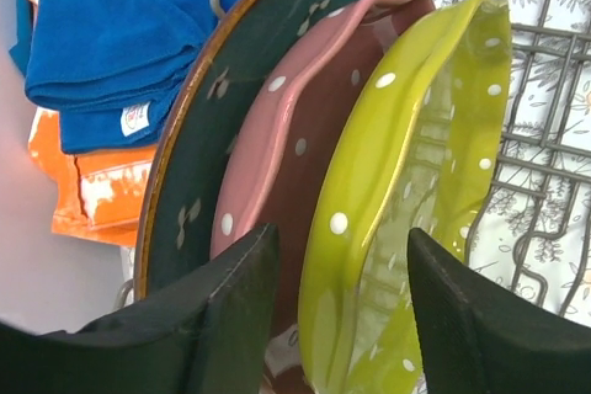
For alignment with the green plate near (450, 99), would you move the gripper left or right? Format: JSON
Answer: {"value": "right"}
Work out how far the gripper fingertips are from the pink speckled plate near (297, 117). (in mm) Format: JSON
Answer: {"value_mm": 39}
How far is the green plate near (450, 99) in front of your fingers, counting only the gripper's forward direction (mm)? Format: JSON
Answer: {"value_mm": 105}
